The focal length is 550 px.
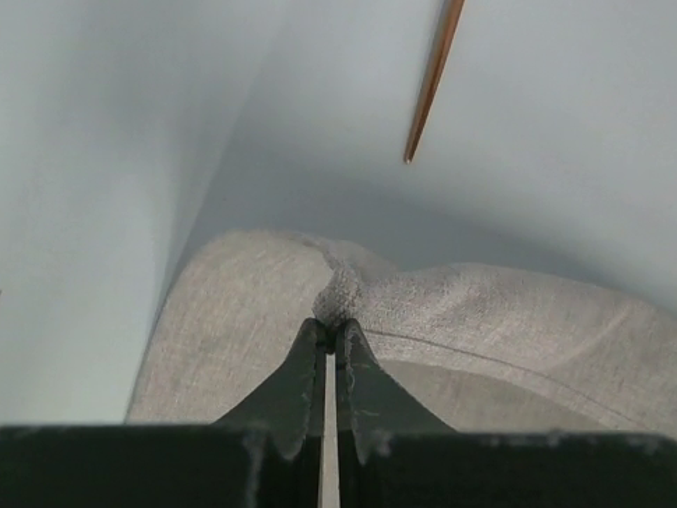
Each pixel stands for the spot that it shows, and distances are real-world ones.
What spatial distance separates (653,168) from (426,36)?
190 mm

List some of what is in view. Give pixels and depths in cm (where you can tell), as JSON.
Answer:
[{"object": "spoon", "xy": [444, 53], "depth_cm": 30.7}, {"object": "napkin", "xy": [515, 332]}]

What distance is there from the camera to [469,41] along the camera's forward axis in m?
0.313

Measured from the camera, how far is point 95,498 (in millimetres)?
33

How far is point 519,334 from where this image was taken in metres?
0.324

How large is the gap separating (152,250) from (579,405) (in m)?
0.285

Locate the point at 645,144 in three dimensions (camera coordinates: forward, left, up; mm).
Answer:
(369, -205, 74)

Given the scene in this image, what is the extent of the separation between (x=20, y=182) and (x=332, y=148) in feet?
0.493

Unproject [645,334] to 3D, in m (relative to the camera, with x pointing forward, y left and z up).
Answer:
(0.371, -0.207, -0.054)

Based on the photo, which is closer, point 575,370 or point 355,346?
point 355,346

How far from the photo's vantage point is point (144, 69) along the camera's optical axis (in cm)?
25.9

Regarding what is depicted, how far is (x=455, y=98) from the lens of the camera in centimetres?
31.6

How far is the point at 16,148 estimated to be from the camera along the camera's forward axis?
24.7 centimetres

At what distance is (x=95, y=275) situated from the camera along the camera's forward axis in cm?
26.6

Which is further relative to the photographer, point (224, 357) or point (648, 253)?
point (648, 253)

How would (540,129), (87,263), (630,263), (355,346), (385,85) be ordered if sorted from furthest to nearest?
(630,263), (540,129), (385,85), (87,263), (355,346)

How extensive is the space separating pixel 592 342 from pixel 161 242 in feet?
0.884

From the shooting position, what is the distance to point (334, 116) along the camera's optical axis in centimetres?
29.3
